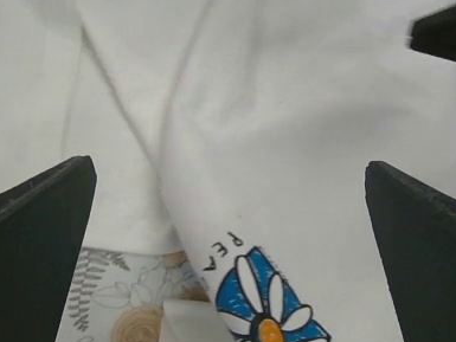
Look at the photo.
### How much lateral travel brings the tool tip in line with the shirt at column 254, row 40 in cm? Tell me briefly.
About 1.7 cm to the right, I think.

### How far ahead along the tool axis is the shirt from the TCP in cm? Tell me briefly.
Around 19.0 cm forward.

